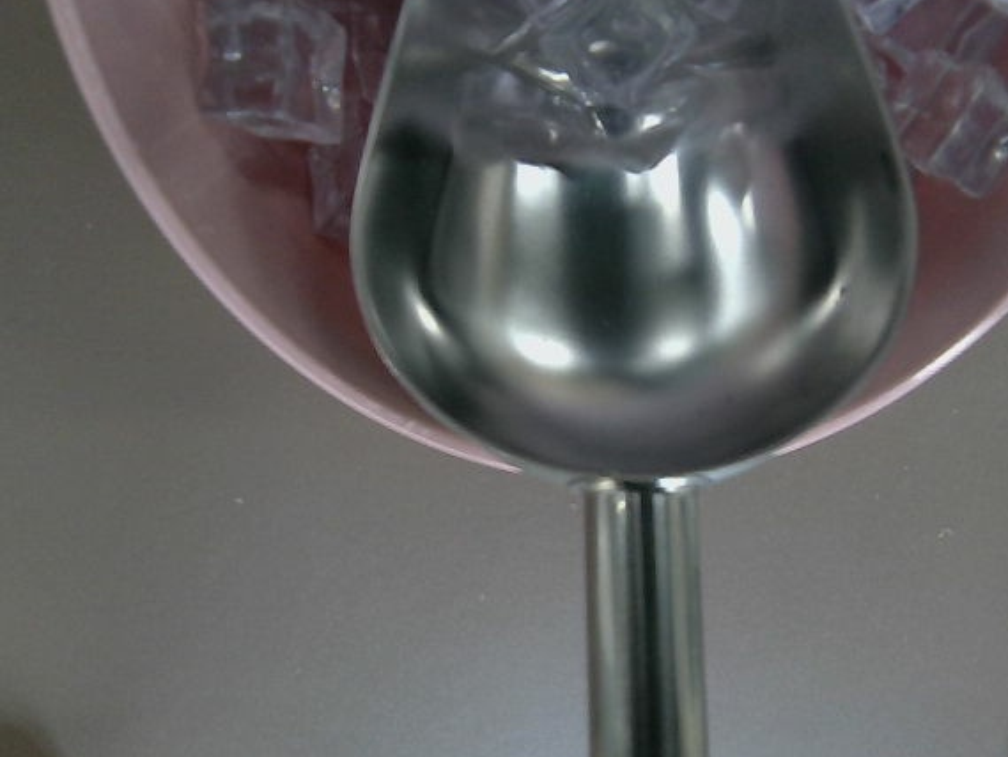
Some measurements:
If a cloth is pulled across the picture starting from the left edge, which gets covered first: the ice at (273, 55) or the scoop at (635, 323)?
The ice
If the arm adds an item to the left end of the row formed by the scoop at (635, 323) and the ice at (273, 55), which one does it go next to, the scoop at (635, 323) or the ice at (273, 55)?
The ice
